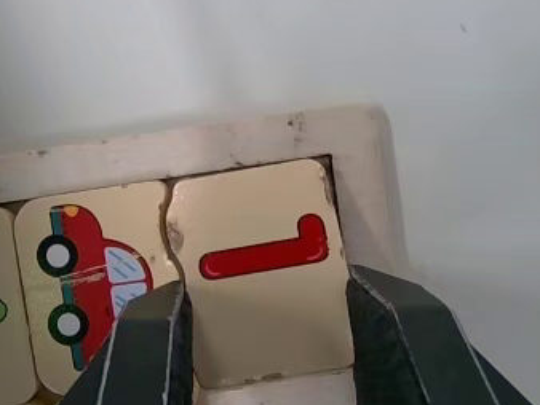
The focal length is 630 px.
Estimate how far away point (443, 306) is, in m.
0.082
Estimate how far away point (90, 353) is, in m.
0.111
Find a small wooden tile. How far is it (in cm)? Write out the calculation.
Location: (93, 252)
Endpoints: (28, 299), (178, 275)
Span in pixels = sqrt((178 - 28)^2 + (299 - 275)^2) = 152 px
Real span ≈ 2.7 cm
Depth = focal length * real span / span in pixels = 630 * 2.7 / 152 = 11.2 cm
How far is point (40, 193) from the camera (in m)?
0.112
